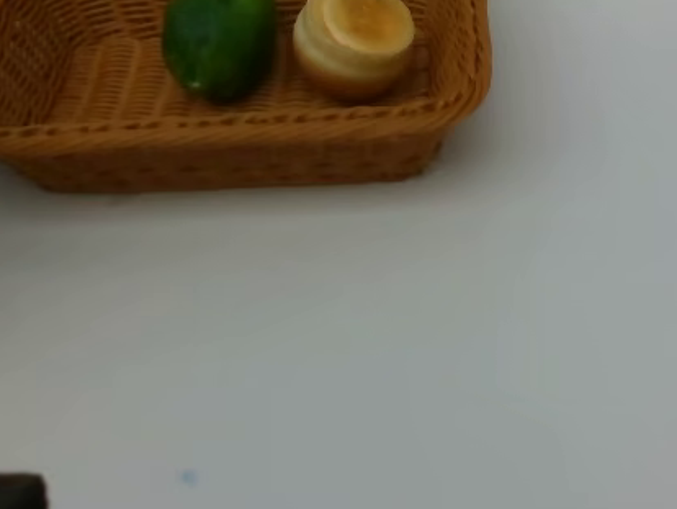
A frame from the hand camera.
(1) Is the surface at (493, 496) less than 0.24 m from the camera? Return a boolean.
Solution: false
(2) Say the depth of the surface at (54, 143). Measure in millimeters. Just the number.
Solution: 496
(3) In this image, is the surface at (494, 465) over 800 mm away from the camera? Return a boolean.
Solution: false
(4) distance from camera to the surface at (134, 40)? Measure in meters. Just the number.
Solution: 0.650
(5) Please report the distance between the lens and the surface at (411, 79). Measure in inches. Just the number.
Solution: 23.5
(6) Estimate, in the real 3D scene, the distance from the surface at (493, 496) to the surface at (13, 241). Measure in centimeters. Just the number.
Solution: 30.3
